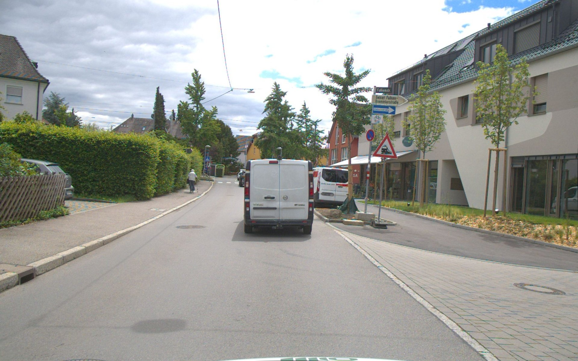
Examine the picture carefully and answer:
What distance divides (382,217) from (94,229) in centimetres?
1084

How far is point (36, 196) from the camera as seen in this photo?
11.9m

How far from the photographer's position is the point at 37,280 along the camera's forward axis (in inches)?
292

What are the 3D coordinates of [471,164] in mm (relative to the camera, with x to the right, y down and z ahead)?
(9983, -702, 27259)

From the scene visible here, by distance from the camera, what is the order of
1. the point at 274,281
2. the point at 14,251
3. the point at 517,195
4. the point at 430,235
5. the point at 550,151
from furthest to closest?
the point at 517,195, the point at 550,151, the point at 430,235, the point at 14,251, the point at 274,281

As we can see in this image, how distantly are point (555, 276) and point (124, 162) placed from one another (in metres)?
16.8

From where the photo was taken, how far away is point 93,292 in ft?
21.7

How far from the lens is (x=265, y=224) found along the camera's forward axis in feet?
39.9

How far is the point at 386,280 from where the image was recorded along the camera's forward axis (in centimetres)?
750

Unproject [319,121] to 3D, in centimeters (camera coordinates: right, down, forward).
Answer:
(396, -828, 7478)

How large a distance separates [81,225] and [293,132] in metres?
55.1

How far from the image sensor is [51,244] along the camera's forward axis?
30.8ft

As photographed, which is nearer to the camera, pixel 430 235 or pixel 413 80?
pixel 430 235

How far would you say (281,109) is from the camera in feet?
217

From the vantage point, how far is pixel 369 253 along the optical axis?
10.1 m

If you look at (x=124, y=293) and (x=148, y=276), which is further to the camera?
(x=148, y=276)

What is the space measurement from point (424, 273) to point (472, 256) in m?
3.76

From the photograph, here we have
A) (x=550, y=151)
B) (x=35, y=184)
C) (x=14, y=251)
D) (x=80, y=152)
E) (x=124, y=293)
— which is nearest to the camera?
(x=124, y=293)

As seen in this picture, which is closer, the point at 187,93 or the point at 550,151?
the point at 550,151

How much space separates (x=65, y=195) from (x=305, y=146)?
62.3 metres

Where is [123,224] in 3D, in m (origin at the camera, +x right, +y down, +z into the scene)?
(-4.83, 1.26, 13.76)

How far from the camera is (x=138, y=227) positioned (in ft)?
44.7

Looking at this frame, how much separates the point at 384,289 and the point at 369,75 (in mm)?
13818
